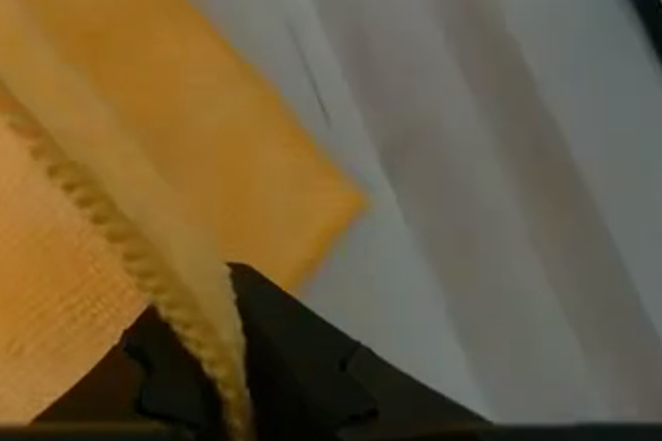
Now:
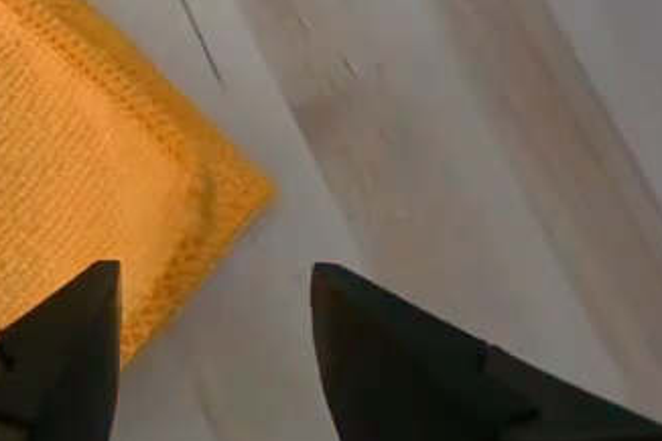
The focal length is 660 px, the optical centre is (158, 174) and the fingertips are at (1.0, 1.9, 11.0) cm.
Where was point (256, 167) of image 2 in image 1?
[352, 184]
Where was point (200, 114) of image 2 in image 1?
[316, 145]
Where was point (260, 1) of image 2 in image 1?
[355, 66]
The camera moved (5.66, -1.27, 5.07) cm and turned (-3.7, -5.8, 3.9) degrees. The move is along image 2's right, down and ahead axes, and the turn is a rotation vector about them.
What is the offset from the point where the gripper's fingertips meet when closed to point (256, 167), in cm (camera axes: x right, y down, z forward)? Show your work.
Match in image 1: (352, 184)
Lens distortion: small
Without the rotation = (352, 184) rotated by (3.7, 5.8, -3.9) degrees = (426, 125)
Shift in x = 426 − 256 = 170 px
Pixels from centre = 426 − 158 = 268 px
Depth = (focal length × move right − pixels from centre × move ahead) ÷ shift = (660 × 5.66 − 268 × 5.07) ÷ 170 = (3735.6 − 1358.76) ÷ 170 = 2376.84 ÷ 170 = 14.0 cm
Right of the camera = (x − centre x) × depth ÷ focal length = (256 − 158) × 14.0 ÷ 660 = 2.1 cm
Down from the camera = (y − centre y) × depth ÷ focal length = (167 − 174) × 14.0 ÷ 660 = -0.1 cm
From the fingertips = (right, down, depth) − fingertips = (2.1, -0.1, 14.0) − (1.0, 1.9, 11.0) = (1.1, -2.0, 3.0) cm
Between the fingers? no
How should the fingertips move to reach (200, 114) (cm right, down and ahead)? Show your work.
Match in image 1: (316, 145)
Lens distortion: small
Without the rotation = (316, 145) rotated by (3.7, 5.8, -3.9) degrees = (386, 87)
Shift in x = 386 − 200 = 186 px
Pixels from centre = 386 − 158 = 228 px
Depth = (focal length × move right − pixels from centre × move ahead) ÷ shift = (660 × 5.66 − 228 × 5.07) ÷ 186 = (3735.6 − 1155.96) ÷ 186 = 2579.64 ÷ 186 = 13.9 cm
Right of the camera = (x − centre x) × depth ÷ focal length = (200 − 158) × 13.9 ÷ 660 = 0.9 cm
Down from the camera = (y − centre y) × depth ÷ focal length = (114 − 174) × 13.9 ÷ 660 = -1.3 cm
From the fingertips = (right, down, depth) − fingertips = (0.9, -1.3, 13.9) − (1.0, 1.9, 11.0) = (-0.1, -3.2, 2.9) cm
Between the fingers? no
